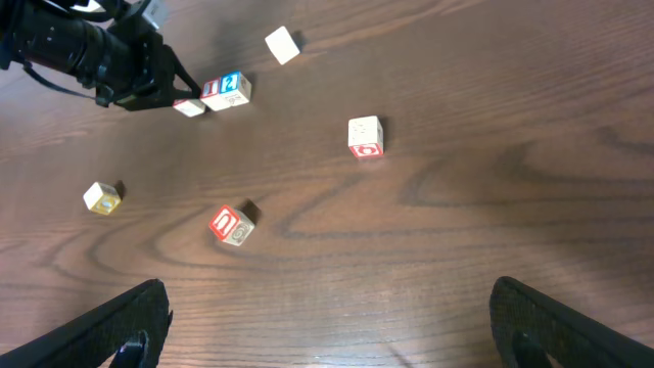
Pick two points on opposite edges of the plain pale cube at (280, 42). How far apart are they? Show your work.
Physical span ~ 3.9 cm
Endpoints: (273, 32), (291, 58)
Span in the image = sqrt((291 - 273)**2 + (58 - 32)**2) = 32 px
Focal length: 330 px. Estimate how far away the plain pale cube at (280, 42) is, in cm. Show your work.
Distance from the camera = focal length * physical span / span in the image = 330 * 3.9 / 32 = 40.2 cm
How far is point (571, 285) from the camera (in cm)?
25.1
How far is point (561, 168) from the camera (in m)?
0.281
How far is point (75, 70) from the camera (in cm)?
32.0
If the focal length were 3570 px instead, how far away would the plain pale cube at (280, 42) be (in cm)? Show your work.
Distance from the camera = focal length * physical span / span in the image = 3570 * 3.9 / 32 = 435.1 cm
